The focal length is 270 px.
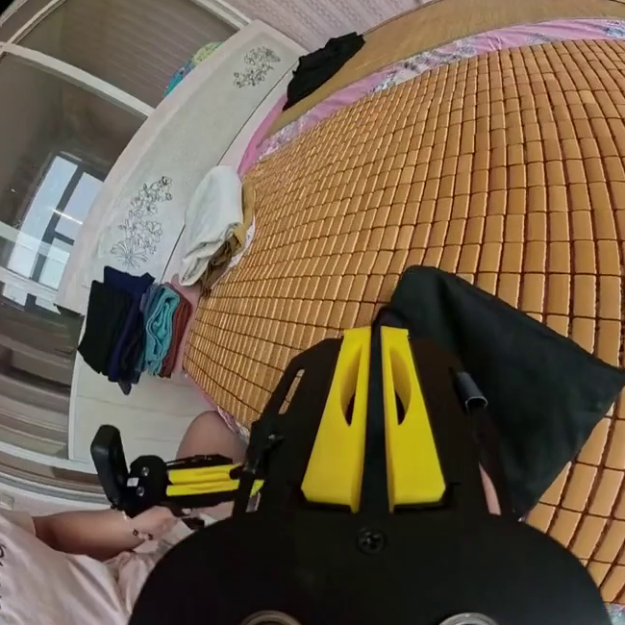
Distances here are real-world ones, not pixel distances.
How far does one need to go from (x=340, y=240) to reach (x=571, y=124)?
1.582 feet

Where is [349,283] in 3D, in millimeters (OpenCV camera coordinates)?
(64, -51, 468)

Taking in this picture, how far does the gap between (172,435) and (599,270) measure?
2.112 m

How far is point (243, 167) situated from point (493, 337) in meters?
1.634

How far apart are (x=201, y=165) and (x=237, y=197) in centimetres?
78.2

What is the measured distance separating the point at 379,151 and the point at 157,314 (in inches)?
35.31

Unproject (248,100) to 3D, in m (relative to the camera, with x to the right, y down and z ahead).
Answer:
(-0.491, -1.393, 1.487)

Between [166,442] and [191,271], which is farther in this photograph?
[166,442]

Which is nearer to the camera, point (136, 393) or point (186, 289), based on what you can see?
point (186, 289)

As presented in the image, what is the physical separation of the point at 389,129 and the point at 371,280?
0.436 metres

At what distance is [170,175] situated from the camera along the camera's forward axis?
1.330m

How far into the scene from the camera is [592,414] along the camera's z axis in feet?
0.428

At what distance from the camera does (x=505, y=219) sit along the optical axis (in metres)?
0.298

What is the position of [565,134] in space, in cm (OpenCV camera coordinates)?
(37.1, -29.5, 24.1)

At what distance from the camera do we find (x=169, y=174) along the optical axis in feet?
4.352

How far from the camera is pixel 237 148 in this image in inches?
59.40

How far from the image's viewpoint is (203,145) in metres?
1.399

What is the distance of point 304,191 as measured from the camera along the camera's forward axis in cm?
73.7

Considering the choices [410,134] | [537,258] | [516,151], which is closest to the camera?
[537,258]

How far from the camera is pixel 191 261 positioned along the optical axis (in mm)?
914

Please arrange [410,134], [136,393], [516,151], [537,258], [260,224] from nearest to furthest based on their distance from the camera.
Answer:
[537,258], [516,151], [410,134], [260,224], [136,393]

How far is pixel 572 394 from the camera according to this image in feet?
0.487

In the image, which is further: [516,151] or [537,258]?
[516,151]
